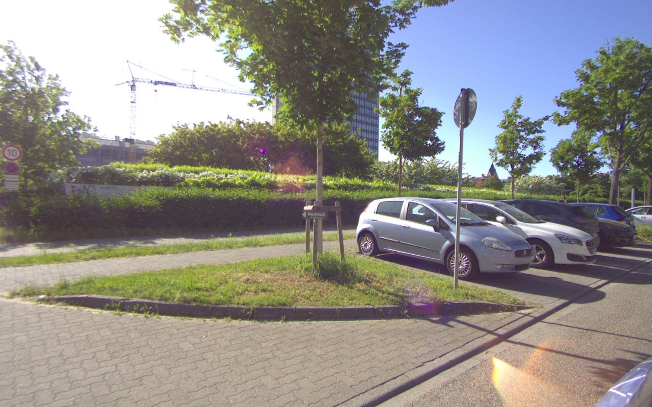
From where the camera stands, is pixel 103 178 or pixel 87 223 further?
pixel 103 178

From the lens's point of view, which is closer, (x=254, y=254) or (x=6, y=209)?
(x=254, y=254)

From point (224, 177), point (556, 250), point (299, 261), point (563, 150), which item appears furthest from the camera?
point (563, 150)

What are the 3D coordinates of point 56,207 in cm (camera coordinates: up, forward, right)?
(-12, 1037, -757)

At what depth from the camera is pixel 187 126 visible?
29.8 meters

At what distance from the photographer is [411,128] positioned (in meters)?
13.0

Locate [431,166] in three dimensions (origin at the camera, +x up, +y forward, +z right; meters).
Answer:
(4.67, 48.16, 13.71)

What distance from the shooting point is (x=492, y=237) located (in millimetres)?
6846

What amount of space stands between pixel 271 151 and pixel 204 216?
17.6 metres

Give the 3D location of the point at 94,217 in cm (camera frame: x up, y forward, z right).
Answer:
(-39, 1064, -669)

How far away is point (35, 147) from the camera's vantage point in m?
16.5

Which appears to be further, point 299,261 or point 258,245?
point 258,245

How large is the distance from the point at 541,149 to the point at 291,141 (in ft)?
60.3

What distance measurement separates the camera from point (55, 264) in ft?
21.5

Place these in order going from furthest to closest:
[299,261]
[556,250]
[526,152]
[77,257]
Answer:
[526,152], [556,250], [77,257], [299,261]

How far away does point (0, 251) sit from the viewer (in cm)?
781

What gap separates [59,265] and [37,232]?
14.1 ft

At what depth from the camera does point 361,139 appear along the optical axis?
38.9m

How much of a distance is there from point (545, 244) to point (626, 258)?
4475 mm

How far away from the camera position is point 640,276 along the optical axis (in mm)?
7830

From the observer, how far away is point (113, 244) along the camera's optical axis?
9275 millimetres

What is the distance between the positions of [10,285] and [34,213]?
622 cm

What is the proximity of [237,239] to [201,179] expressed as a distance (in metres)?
7.53
